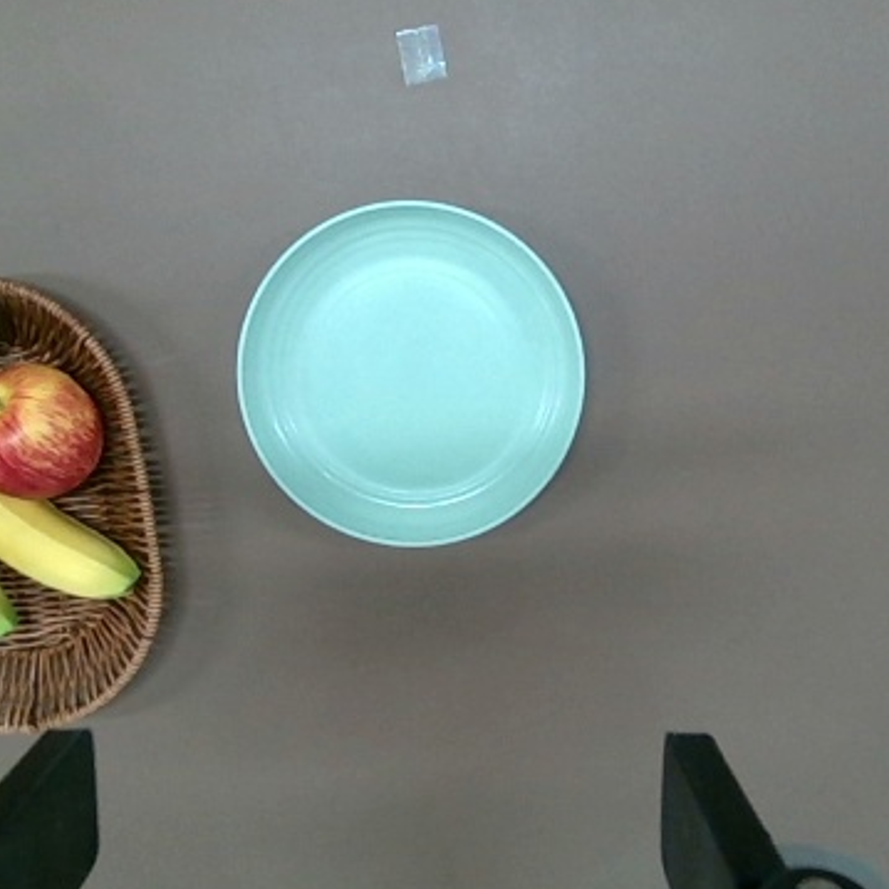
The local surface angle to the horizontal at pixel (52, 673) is 33 deg.
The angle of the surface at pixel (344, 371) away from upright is 88 deg.
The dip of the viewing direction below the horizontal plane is 78 deg.
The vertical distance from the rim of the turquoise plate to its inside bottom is 1.9 cm.
